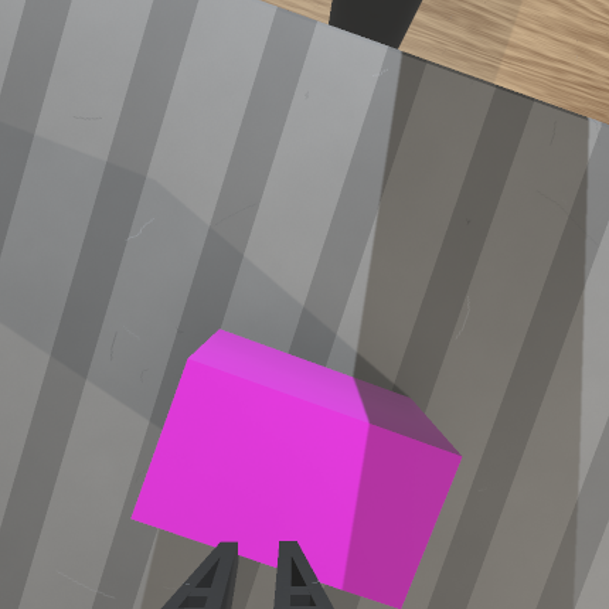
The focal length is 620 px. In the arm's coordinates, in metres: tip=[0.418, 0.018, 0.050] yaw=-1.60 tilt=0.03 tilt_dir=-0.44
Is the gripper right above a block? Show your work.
Block: at (299, 468)
Going straight down, the gripper lands at: (264, 497)
Offset right in the picture ≈ 0.011 m
Offset up in the picture ≈ 0.009 m
Picture right, in the arm's axes = (cos(yaw), sin(yaw)) = (cos(-1.60), sin(-1.60)) = (-0.029, -1.000)
Picture up, in the arm's axes = (-sin(yaw), cos(yaw)) = (1.000, -0.029)
Move = offset right × picture right + offset up × picture up = 0.011 × (-0.029, -1.000) + 0.009 × (1.000, -0.029) = (0.009, -0.011) m
Target = tip + move = (0.418, 0.018) + (0.009, -0.011) = (0.427, 0.007) m
Length of the move = √(0.009² + (-0.011)²) = 0.014 m
Lined up (within 0.02 m)? 0.014 < 0.02, so yes
